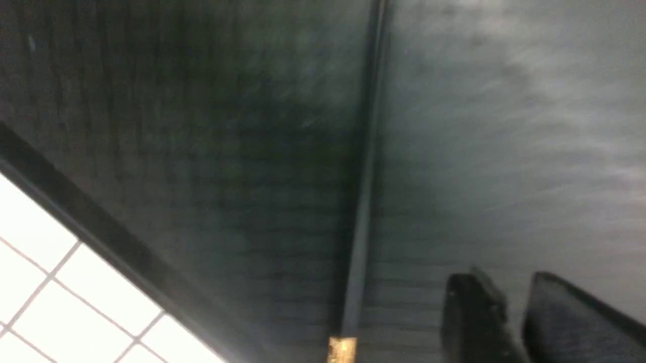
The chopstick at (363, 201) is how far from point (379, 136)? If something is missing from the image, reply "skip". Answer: Roughly 1.2 inches in a straight line.
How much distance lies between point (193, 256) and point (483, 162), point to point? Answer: roughly 5.3 inches
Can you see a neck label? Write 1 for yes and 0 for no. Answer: 0
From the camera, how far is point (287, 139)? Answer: The depth is 7.7 inches.
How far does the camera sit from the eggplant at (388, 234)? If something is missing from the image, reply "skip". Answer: skip
